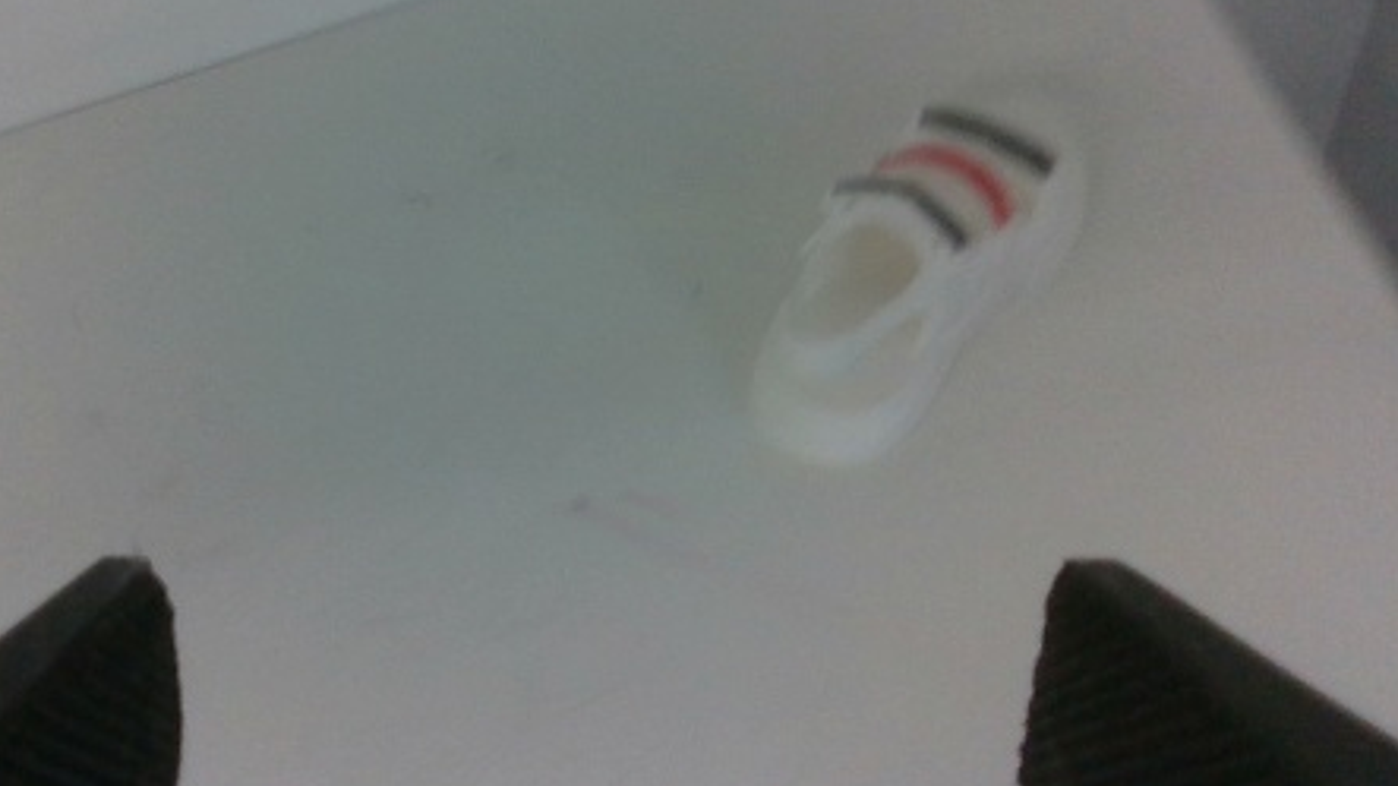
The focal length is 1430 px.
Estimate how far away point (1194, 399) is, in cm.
38.9
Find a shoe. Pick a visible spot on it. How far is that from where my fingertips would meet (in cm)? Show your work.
Where the fingertips would meet: pixel (607, 655), depth ≈ 11.9 cm
Shoe: pixel (951, 228), depth ≈ 40.6 cm
Ahead = object depth - fingertip depth = 40.6 - 11.9 = 28.7 cm
Right of the fingertips ≈ 11.4 cm
Down from the fingertips ≈ -4.5 cm
Straight-line distance = sqrt(ahead^2 + right^2 + down^2) = sqrt(28.7^2 + 11.4^2 + (-4.5)^2) = 31.2 cm
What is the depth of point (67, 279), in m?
0.539
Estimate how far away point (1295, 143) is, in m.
0.419
